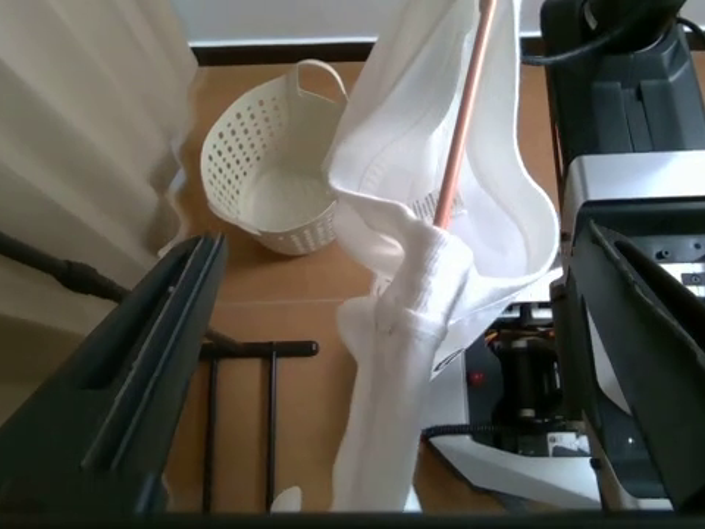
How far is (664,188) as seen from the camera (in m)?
0.45

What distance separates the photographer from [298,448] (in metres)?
1.23

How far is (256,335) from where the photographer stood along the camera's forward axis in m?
1.31

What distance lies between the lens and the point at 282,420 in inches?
49.16

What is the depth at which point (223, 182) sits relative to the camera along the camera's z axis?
1235 millimetres

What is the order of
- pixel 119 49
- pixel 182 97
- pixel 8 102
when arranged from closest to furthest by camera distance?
1. pixel 8 102
2. pixel 119 49
3. pixel 182 97

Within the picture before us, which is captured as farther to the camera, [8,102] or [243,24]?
[243,24]

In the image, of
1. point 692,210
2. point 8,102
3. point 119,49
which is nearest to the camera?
point 692,210

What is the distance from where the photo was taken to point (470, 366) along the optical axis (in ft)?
3.40

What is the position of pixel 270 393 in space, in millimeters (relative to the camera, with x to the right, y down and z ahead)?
(-217, 342, 1269)

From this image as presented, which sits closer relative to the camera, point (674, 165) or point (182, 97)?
point (674, 165)

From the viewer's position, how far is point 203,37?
148.3 cm

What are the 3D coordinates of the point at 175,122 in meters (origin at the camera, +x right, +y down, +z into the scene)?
(-0.506, -0.406, 1.367)

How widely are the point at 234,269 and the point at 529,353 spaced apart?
82.1cm

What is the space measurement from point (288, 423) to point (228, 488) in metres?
0.22

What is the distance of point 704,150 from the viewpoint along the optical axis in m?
0.46

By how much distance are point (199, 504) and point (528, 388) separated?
0.85m

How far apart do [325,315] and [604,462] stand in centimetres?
95.9

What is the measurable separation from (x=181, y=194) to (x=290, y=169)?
1.075ft

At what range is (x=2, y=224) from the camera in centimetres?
71.4

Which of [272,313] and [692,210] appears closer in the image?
[692,210]

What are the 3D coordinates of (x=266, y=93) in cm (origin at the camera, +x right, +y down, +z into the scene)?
(-22.0, -43.9, 122.2)

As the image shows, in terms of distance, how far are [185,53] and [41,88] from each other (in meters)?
0.73
